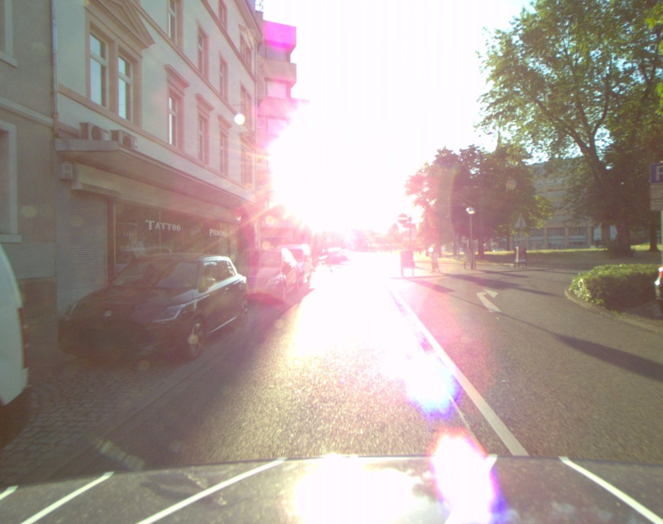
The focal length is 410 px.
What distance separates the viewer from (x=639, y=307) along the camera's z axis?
9.42 meters

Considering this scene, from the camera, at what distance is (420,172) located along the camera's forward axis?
63.8 m

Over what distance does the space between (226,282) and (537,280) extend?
13676mm

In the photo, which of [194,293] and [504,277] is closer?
[194,293]

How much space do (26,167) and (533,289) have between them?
563 inches

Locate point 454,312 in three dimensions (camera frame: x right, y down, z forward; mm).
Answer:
(3011, 1228, 9804)

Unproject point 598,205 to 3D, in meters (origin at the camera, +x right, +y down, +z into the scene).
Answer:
(20.62, -4.31, 30.21)

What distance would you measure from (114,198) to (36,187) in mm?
2316

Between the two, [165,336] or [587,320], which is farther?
[587,320]

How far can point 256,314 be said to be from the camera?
1081 cm

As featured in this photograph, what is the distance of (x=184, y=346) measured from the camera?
575 cm

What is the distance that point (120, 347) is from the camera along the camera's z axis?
5267mm

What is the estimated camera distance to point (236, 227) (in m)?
22.9

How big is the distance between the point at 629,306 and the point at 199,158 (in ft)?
52.7

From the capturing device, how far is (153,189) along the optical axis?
1351 centimetres

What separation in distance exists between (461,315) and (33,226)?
9.48 m

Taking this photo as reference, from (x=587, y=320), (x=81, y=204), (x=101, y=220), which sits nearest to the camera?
(x=587, y=320)

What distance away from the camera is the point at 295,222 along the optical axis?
43630 millimetres

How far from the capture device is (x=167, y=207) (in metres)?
14.3

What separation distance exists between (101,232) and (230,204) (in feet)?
26.0

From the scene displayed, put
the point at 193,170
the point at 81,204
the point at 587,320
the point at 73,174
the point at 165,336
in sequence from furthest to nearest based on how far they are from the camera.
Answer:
1. the point at 193,170
2. the point at 81,204
3. the point at 73,174
4. the point at 587,320
5. the point at 165,336

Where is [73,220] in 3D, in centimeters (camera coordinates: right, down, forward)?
(-622, -102, 1031)
